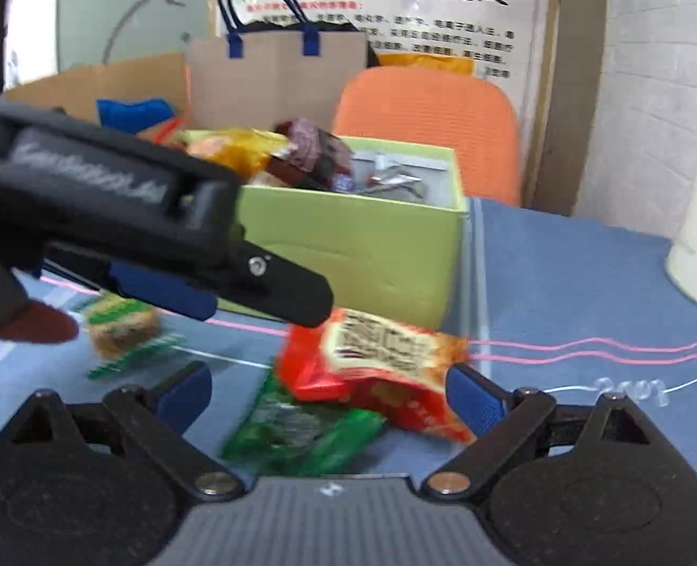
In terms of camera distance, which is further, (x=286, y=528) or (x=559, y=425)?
(x=559, y=425)

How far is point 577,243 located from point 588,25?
2.597 ft

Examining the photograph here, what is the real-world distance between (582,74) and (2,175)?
1.15 m

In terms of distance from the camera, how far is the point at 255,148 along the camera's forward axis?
0.29 metres

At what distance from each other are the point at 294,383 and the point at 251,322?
111mm

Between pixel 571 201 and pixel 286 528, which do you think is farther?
pixel 571 201

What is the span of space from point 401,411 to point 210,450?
0.324ft

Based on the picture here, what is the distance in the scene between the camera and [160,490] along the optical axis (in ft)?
0.17

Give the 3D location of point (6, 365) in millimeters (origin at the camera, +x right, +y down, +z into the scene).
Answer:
(-248, 63, 207)

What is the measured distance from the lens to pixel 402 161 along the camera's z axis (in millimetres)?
345

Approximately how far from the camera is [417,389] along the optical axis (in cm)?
17.5

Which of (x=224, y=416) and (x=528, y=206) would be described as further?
(x=528, y=206)

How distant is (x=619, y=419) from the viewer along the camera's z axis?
0.07 m

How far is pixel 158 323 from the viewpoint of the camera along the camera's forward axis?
0.23 metres

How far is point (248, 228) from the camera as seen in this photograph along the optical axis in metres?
0.23

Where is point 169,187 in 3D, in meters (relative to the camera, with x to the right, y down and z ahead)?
(-0.041, -0.022, 0.084)

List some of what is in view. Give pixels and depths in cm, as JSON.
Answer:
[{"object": "biscuit packet", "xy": [122, 326], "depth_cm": 21.5}, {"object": "orange chair", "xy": [434, 124], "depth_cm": 69.0}, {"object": "red packet", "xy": [375, 370], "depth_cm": 17.4}, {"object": "cloth", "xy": [589, 279], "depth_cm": 33.6}, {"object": "box", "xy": [359, 235], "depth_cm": 22.0}]

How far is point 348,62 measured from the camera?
0.78 m
